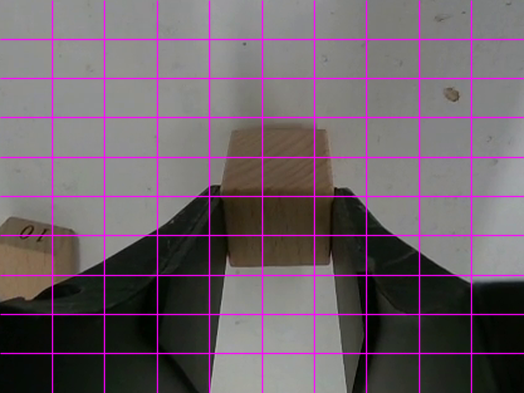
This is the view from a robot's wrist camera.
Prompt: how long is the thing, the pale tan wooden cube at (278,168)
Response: 42 mm

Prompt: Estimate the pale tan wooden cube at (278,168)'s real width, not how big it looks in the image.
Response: 30 mm

